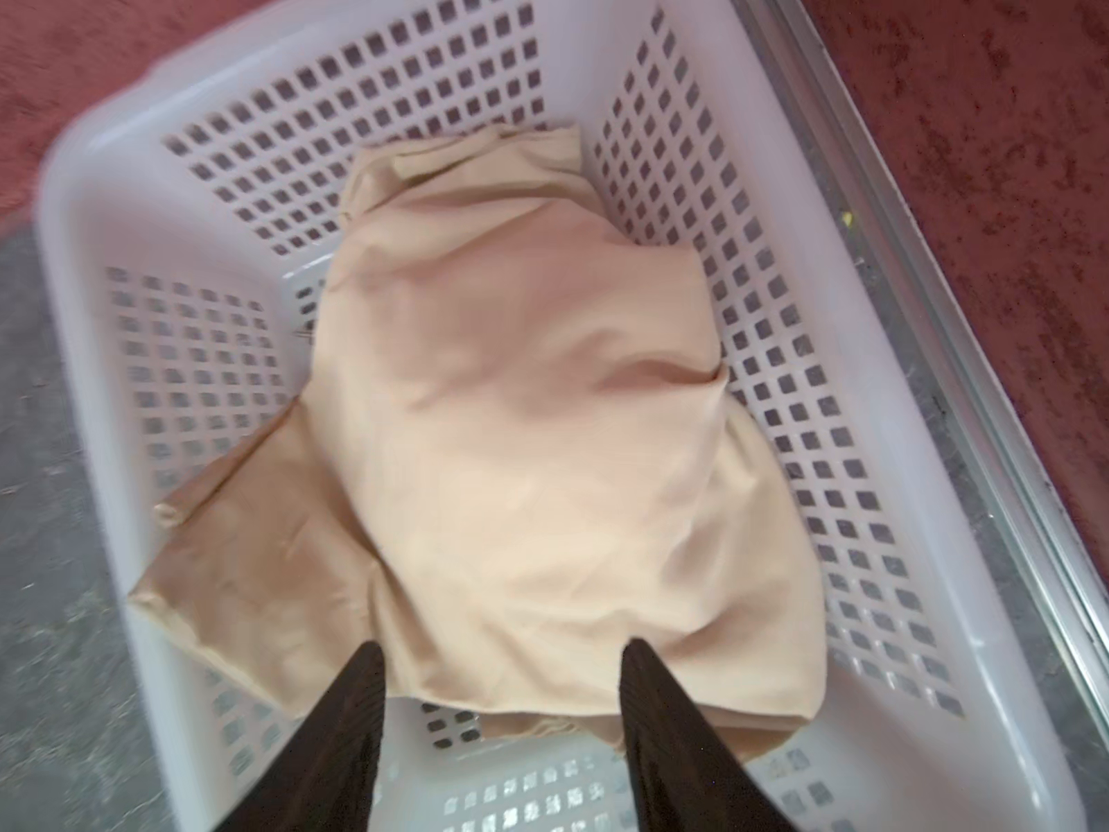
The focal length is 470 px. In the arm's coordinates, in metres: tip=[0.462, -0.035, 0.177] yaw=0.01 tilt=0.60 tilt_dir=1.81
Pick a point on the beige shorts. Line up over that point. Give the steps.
Beige shorts: pixel (522, 431)
Spot straight below the gripper: (528, 567)
Gap right in the image ≈ 0.001 m
Gap up in the image ≈ 0.051 m
Image right, in the arm's axes = (cos(yaw), sin(yaw)) = (cos(0.01), sin(0.01)) = (1.000, 0.010)
Image up, in the arm's axes = (-sin(yaw), cos(yaw)) = (-0.010, 1.000)
Move = gap right * image right + gap up * image up = 0.001 * (1.000, 0.010) + 0.051 * (-0.010, 1.000) = (0.000, 0.051) m
Goal = tip + move = (0.462, -0.035) + (0.000, 0.051) = (0.462, 0.016) m
Length of the move = sqrt(0.000^2 + 0.051^2) = 0.051 m
Already lined up (within 0.02 m)? 0.051 >= 0.02, so no
